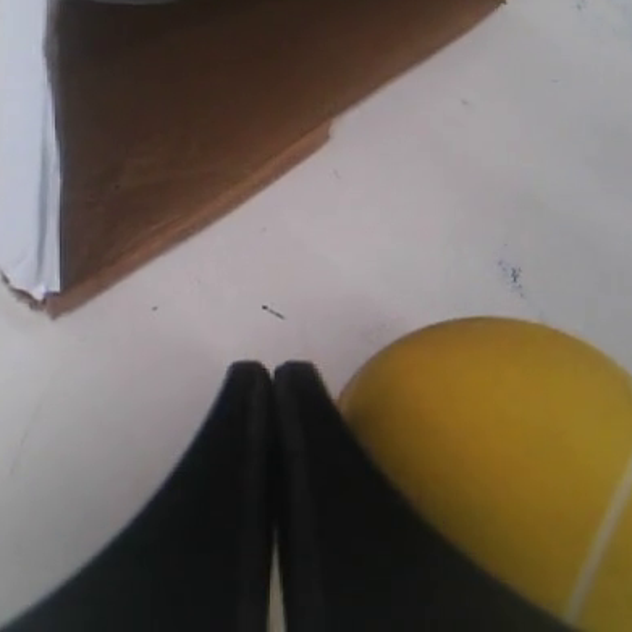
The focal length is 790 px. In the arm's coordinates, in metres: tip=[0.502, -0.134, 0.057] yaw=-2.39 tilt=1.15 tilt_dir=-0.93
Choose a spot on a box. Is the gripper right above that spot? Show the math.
Box: at (88, 49)
Going straight down, the gripper lands at: (226, 506)
Gap right in the image ~ -0.043 m
Gap up in the image ~ 0.122 m
Image right, in the arm's axes = (cos(yaw), sin(yaw)) = (cos(-2.39), sin(-2.39)) = (-0.731, -0.683)
Image up, in the arm's axes = (-sin(yaw), cos(yaw)) = (0.683, -0.731)
Move = gap right * image right + gap up * image up = -0.043 * (-0.731, -0.683) + 0.122 * (0.683, -0.731) = (0.115, -0.060) m
Goal = tip + move = (0.502, -0.134) + (0.115, -0.060) = (0.617, -0.194) m
Distance to move = sqrt(0.115**2 + (-0.060)**2) = 0.130 m
Lined up (within 0.02 m)? 0.130 >= 0.02, so no
